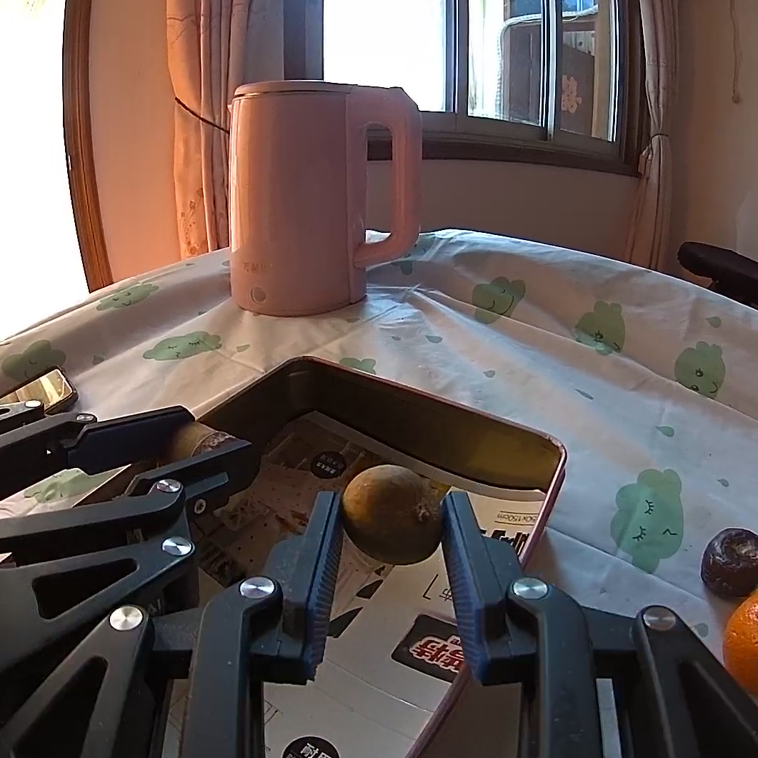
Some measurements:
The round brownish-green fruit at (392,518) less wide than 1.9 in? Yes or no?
yes
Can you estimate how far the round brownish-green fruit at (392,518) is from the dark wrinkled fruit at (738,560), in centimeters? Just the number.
16.7
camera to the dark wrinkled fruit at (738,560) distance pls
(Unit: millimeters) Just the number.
140
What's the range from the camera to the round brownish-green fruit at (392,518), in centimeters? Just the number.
10.7
